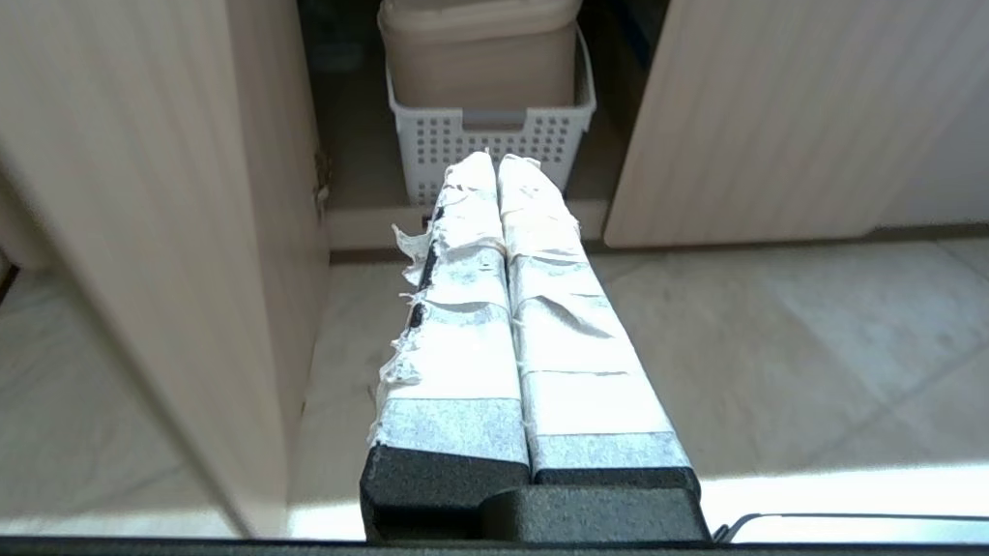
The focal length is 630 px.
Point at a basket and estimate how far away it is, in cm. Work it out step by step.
Location: (444, 133)
Edges: (399, 141), (595, 107)
Size in pixels = √((595 − 399)² + (141 − 107)²) = 199 px
True size ≈ 24.8 cm
Distance from the camera = focal length × true size / size in pixels = 630 × 24.8 / 199 = 78.5 cm
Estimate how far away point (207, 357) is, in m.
0.456
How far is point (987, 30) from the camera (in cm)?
68.8
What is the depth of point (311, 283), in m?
0.783
